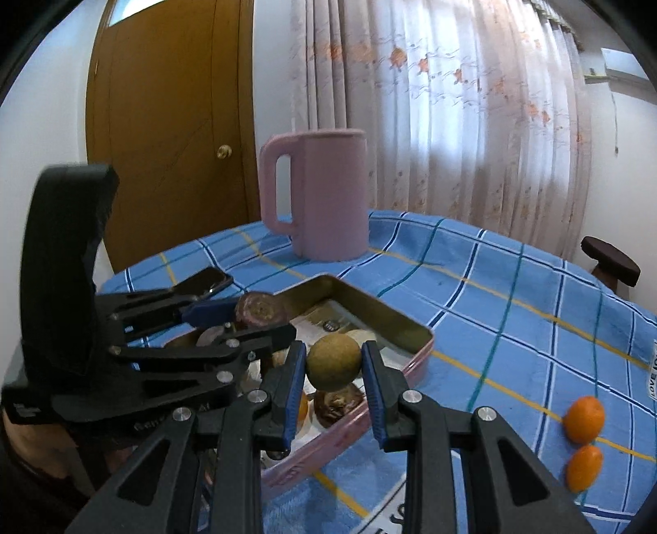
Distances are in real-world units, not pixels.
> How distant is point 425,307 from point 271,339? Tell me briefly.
Looks like 22.0 centimeters.
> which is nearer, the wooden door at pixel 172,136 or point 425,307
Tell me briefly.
Closer: point 425,307
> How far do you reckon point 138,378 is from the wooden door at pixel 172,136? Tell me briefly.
Somewhere around 107.6 centimeters.
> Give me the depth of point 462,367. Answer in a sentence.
The camera is 21.1 centimeters from point 462,367.
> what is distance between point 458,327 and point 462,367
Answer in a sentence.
It comes to 6.0 centimeters.
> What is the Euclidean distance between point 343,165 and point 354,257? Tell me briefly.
Around 15.5 centimeters, point to point.
